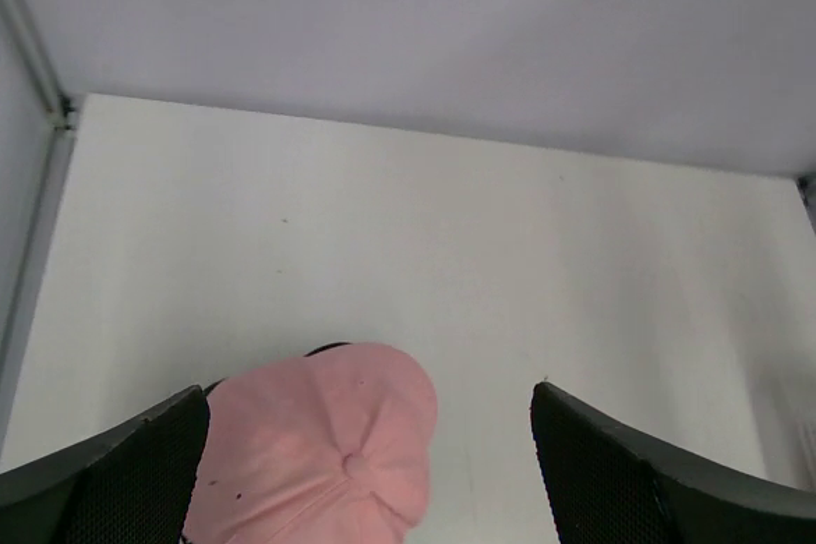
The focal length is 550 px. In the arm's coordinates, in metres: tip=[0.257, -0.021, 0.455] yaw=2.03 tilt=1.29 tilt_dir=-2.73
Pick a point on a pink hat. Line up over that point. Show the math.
Pink hat: at (311, 490)
Going straight down, the gripper lands at: (311, 475)
Offset right in the picture ≈ 0.000 m
Offset up in the picture ≈ -0.008 m
Picture right, in the arm's axes = (cos(yaw), sin(yaw)) = (cos(2.03), sin(2.03)) = (-0.443, 0.896)
Picture up, in the arm's axes = (-sin(yaw), cos(yaw)) = (-0.896, -0.443)
Move = offset right × picture right + offset up × picture up = 0.000 × (-0.443, 0.896) + (-0.008) × (-0.896, -0.443) = (0.007, 0.004) m
Goal = tip + move = (0.257, -0.021) + (0.007, 0.004) = (0.264, -0.017) m
Length of the move = √(0.007² + 0.004²) = 0.008 m
Already lined up (within 0.02 m)? 0.008 < 0.02, so yes
